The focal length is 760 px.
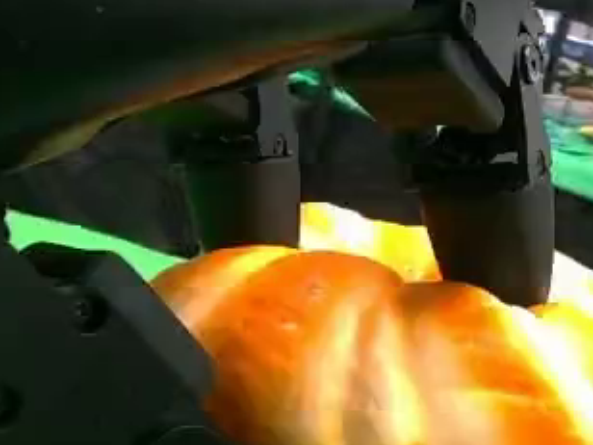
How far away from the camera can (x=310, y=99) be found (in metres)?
0.910

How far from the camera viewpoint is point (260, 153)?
5.93 inches

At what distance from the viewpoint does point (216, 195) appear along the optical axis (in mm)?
153

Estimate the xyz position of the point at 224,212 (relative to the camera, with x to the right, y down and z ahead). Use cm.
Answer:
(-1.4, -0.2, 15.4)

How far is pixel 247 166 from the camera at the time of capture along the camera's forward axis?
0.495 ft

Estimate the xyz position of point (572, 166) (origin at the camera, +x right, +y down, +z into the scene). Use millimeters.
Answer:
(349, -72, 924)

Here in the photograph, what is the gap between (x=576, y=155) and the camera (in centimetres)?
100.8

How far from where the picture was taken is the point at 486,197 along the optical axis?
133 millimetres

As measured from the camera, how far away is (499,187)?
0.434 feet

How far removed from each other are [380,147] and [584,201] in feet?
0.886

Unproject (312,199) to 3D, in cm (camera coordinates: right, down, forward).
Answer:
(2.2, -2.9, 95.3)

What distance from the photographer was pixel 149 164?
0.945 metres

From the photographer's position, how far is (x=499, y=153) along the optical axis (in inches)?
5.22
